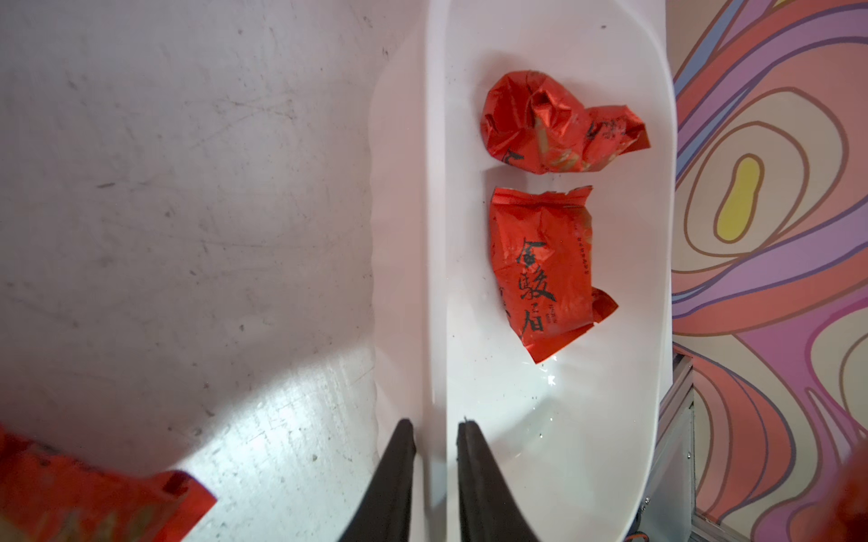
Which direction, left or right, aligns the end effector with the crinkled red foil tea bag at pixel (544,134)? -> Right.
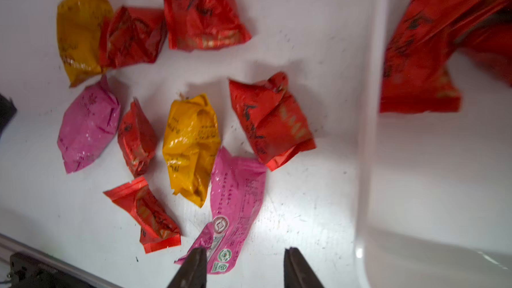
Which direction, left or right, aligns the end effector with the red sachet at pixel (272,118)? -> Right.
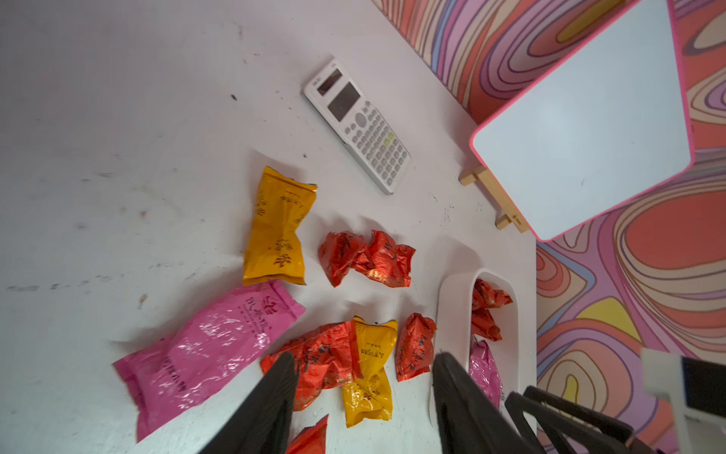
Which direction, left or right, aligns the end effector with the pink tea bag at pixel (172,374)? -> Left.
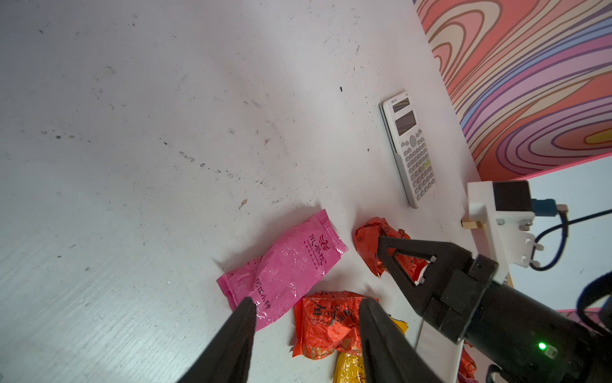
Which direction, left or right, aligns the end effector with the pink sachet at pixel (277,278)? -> Left.
